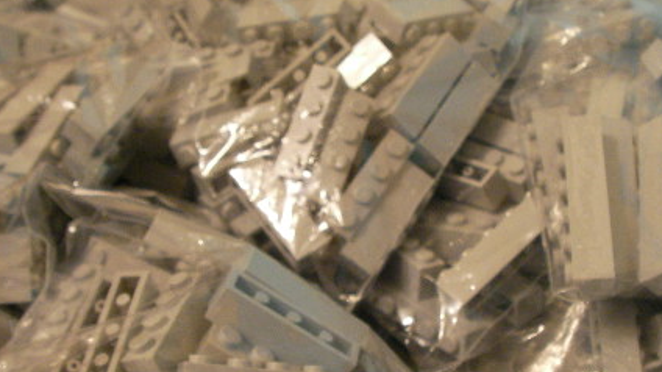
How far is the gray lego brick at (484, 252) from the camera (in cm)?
30.2
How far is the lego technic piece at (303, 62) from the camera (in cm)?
31.4
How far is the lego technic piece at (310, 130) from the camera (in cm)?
28.7
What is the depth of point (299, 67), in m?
0.31
